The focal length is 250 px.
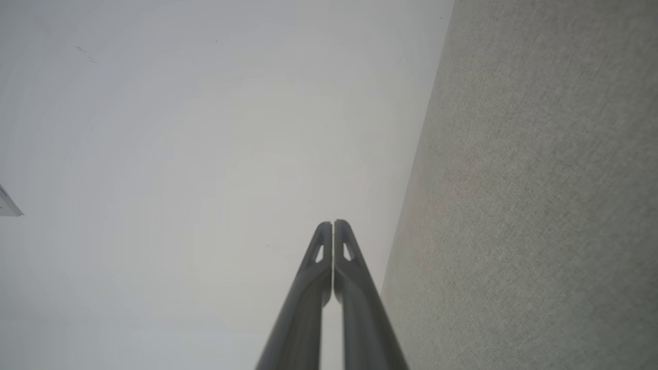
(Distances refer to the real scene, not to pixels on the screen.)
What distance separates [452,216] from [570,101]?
0.478 feet

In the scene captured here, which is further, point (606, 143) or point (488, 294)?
point (488, 294)

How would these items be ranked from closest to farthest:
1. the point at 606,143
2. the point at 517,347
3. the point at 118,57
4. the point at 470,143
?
the point at 606,143 → the point at 517,347 → the point at 470,143 → the point at 118,57

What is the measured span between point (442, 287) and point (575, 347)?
146 mm

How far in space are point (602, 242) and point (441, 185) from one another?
0.171 meters

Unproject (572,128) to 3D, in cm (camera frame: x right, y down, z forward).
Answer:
(13.3, -3.2, 13.2)

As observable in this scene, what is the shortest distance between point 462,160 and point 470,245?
0.263ft

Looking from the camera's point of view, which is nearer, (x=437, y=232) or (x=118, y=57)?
(x=437, y=232)

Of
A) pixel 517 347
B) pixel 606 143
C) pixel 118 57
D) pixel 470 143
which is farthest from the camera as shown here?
pixel 118 57

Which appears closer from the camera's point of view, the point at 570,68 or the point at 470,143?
the point at 570,68

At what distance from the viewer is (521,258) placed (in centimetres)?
16.7

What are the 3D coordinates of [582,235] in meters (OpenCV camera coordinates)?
(0.133, 0.026, 0.128)

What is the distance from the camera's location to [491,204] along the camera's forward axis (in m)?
0.198

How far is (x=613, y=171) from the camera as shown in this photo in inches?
4.43

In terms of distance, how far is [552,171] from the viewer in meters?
0.145

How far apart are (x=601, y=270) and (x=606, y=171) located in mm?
49

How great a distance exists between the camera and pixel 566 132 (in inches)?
5.36

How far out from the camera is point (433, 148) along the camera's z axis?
0.312 m

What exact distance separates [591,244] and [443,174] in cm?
16.5

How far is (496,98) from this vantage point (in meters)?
0.196

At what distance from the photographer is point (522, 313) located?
0.546 ft

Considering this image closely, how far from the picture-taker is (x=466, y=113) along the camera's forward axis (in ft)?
0.790

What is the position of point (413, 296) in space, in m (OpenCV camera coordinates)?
(0.121, 0.161, 0.363)
